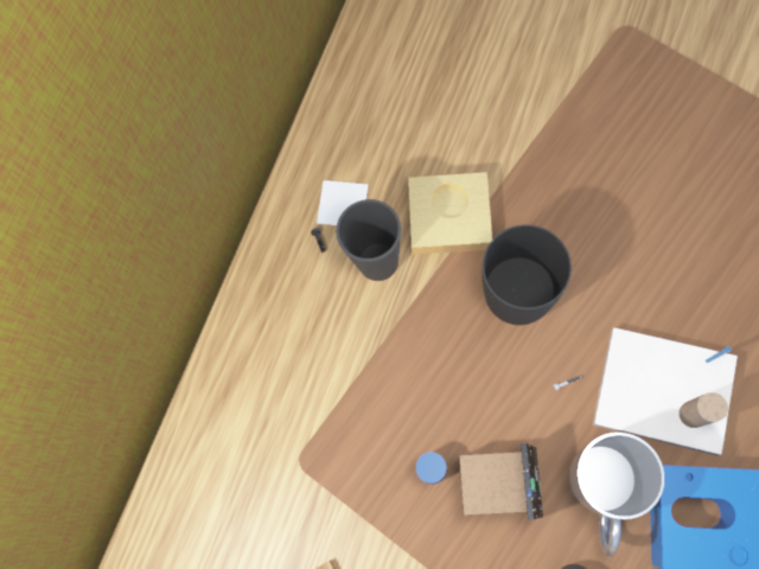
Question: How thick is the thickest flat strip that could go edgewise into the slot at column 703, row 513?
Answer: 0.03 meters.

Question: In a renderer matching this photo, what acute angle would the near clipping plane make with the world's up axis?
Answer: 74°.

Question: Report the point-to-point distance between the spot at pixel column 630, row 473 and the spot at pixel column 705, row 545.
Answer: 0.10 meters.

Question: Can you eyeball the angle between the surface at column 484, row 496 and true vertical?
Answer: 90°.

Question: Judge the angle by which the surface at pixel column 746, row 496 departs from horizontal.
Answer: 0°.

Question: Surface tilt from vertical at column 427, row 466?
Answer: 90°.

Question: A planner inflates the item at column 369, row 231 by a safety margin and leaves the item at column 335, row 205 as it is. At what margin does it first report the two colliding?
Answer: 0.02 meters.

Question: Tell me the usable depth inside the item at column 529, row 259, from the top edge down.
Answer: 0.09 meters.

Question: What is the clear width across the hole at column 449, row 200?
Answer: 0.04 meters.

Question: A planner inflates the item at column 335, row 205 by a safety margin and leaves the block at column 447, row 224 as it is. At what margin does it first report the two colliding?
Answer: 0.05 meters.

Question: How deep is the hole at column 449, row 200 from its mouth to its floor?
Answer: 0.01 meters.

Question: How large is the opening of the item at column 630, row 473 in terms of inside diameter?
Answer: 0.07 meters.

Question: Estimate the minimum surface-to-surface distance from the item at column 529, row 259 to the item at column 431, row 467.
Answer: 0.16 meters.

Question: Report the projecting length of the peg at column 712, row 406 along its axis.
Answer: 0.07 meters.

